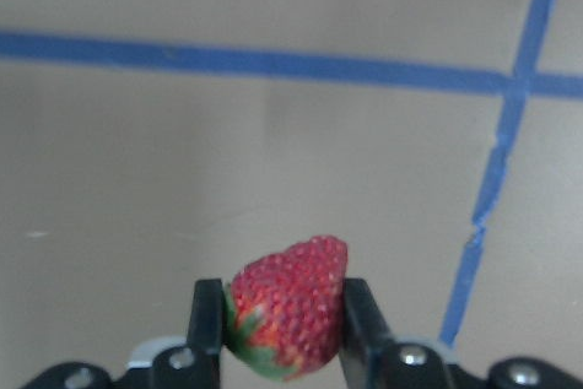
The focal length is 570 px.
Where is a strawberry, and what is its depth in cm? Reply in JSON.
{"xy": [284, 302], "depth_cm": 13.5}
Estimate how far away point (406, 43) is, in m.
0.214
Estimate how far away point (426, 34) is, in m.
0.214
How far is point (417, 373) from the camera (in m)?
0.105
